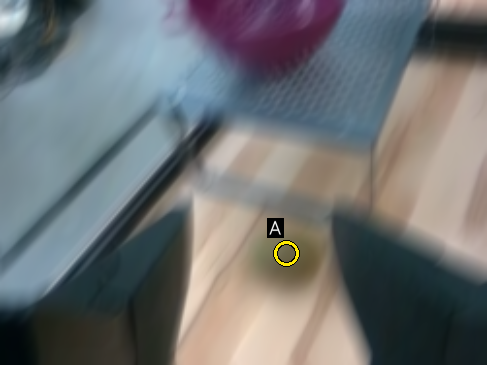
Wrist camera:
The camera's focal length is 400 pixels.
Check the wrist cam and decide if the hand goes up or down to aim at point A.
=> Down.
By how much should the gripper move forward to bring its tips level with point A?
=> 213 mm.
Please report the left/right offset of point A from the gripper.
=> 45 mm right.
